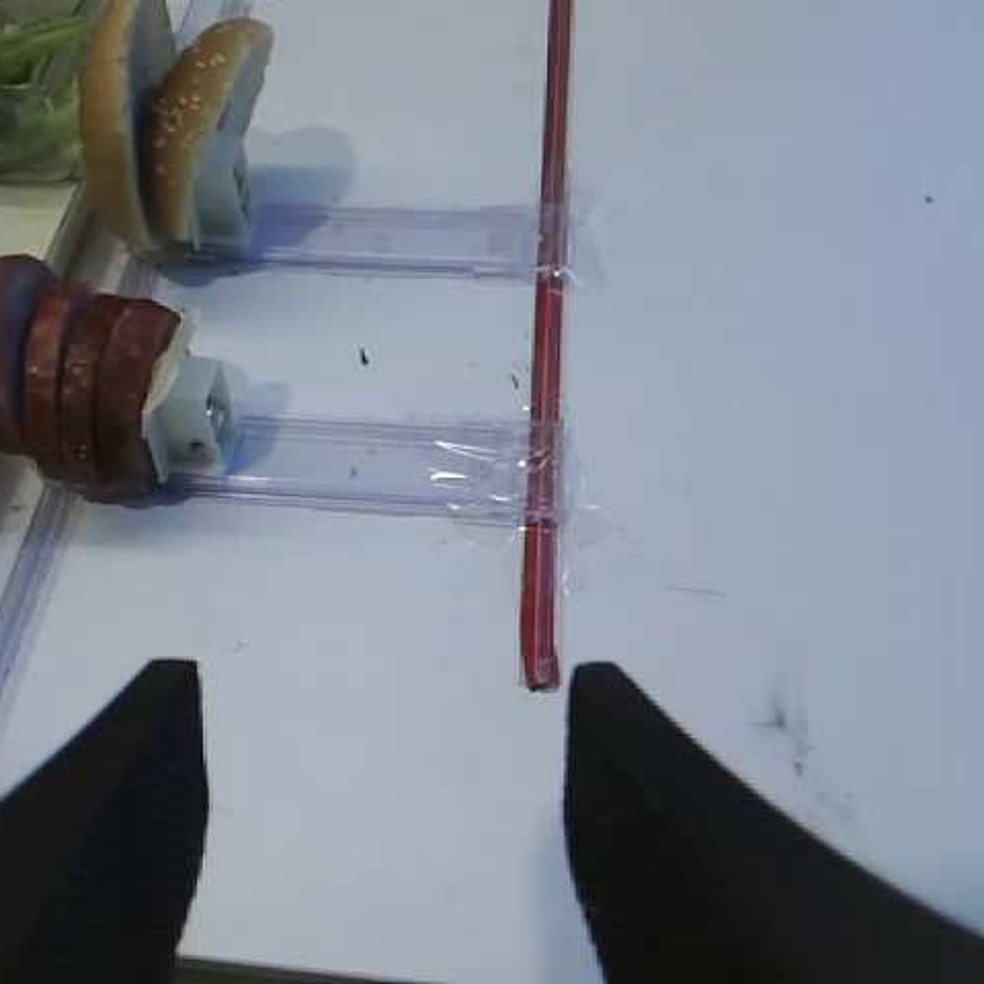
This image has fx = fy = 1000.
[INFO] meat patties (x, y): 64,370
